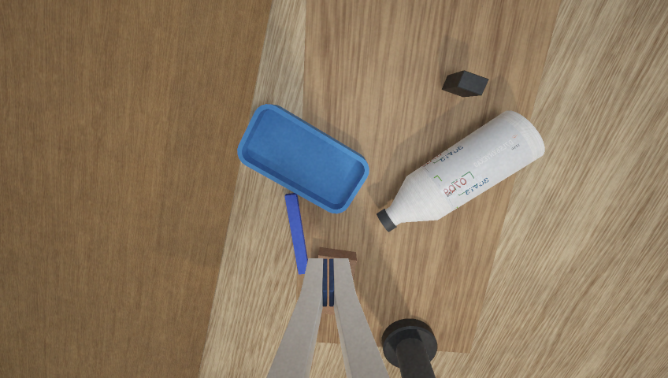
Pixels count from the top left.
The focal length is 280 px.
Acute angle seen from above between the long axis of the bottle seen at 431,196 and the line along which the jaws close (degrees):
36
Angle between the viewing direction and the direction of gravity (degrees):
16
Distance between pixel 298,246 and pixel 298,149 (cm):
14.8
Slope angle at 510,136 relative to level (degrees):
31
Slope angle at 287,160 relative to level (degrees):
0
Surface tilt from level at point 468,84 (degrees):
1
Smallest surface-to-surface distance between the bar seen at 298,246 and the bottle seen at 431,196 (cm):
11.2
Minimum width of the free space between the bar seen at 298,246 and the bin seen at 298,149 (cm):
0.8
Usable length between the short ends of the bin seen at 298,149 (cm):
15.4
